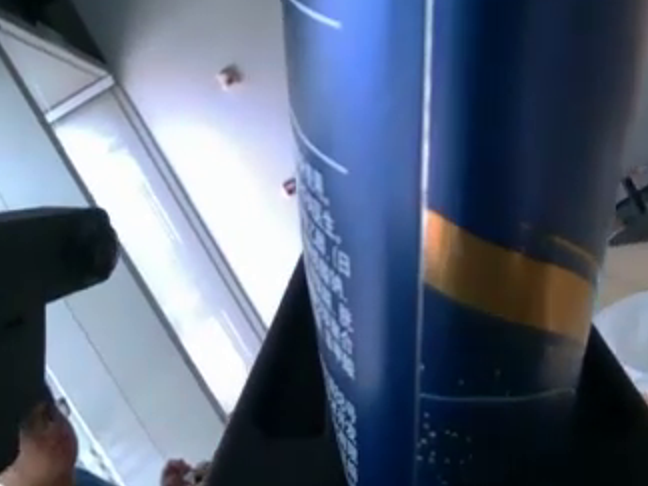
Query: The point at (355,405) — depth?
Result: 0.066 m
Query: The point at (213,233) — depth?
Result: 4.100 m
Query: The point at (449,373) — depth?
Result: 0.059 m
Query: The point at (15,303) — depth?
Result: 0.191 m
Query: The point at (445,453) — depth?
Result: 0.063 m
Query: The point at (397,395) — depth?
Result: 0.062 m
